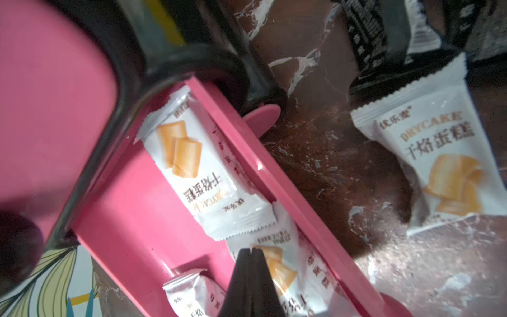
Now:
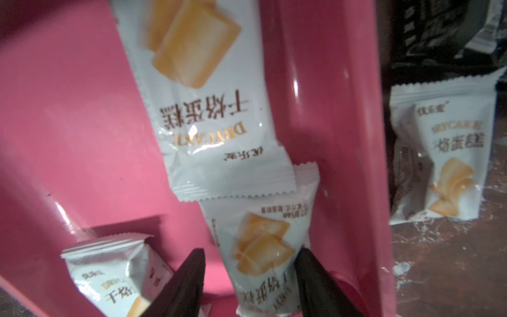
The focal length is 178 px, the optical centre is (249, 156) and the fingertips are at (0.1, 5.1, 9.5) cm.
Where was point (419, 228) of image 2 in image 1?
[463, 231]
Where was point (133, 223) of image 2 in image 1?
[195, 262]
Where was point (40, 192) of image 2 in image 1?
[148, 248]
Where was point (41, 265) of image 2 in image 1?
[154, 295]
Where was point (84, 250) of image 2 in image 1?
[172, 283]
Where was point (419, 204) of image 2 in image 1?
[425, 208]
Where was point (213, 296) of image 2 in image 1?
out of view
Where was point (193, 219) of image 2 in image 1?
[227, 253]
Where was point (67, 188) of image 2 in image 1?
[159, 244]
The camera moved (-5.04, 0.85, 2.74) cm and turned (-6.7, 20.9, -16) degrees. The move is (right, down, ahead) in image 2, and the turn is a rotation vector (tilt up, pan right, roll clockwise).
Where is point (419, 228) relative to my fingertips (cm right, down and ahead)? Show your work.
Same point in image 1: (463, 231)
Lens distortion: small
Without the rotation = (463, 231) rotated by (6.7, -20.9, 16) degrees = (328, 225)
Shift in x = 328 - 419 = -91 px
Pixels from centre = 328 - 249 = 79 px
Depth = (focal length · move right - pixels from centre · move ahead) / shift = (178 · (-5.04) - 79 · 2.74) / (-91) = (-897.12 - 216.46) / (-91) = -1113.58 / (-91) = 12.2 cm
Right of the camera ≈ 11.7 cm
Down from the camera ≈ 4.7 cm
Offset = (right, down, depth) - fingertips = (11.7, 4.7, 12.2) - (0.1, 5.1, 9.5) = (11.6, -0.4, 2.7) cm
Between the fingers? no
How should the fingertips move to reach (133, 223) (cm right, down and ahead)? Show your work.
Same point in image 1: (195, 262)
Lens distortion: small, but non-square pixels can throw off triangulation
Estimated depth ≈ 10.5 cm
Right of the camera ≈ -6.8 cm
Down from the camera ≈ 3.7 cm
Offset = (right, down, depth) - fingertips = (-6.8, 3.7, 10.5) - (0.1, 5.1, 9.5) = (-6.9, -1.4, 1.0) cm
Between the fingers? no
